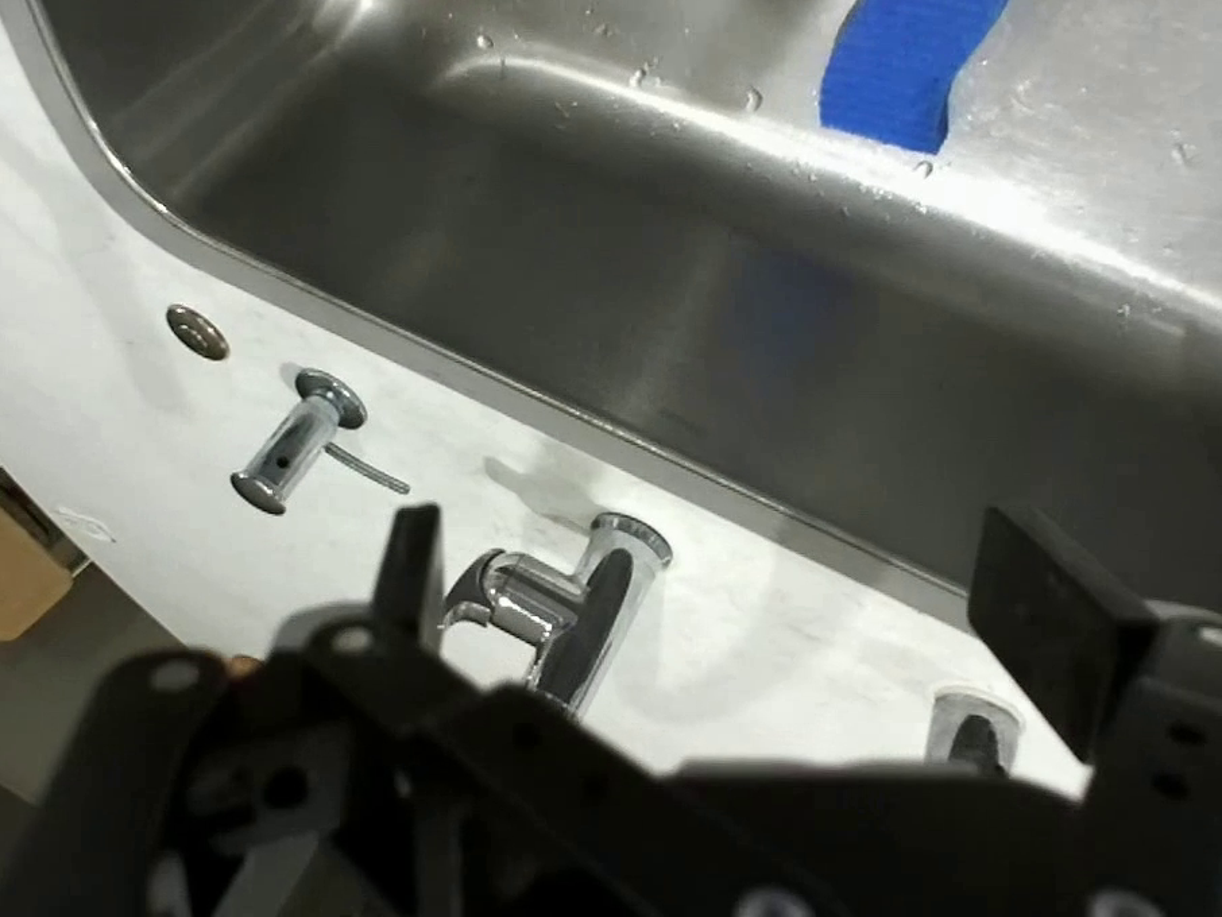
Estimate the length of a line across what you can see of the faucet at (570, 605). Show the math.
Real size ≈ 8.7 cm
Edge pixels: (485, 555), (622, 636)
Size in pixels = √((622 − 485)² + (636 − 555)²) = 159 px
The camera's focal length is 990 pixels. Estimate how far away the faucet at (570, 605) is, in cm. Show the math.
Distance = focal length × real size ÷ size in pixels = 990 × 8.7 ÷ 159 = 54.2 cm
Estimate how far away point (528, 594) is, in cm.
54.2
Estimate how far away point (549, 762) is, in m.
0.088
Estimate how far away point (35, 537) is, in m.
3.097
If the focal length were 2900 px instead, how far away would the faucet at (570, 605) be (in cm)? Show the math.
Distance = focal length × real size ÷ size in pixels = 2900 × 8.7 ÷ 159 = 158.7 cm
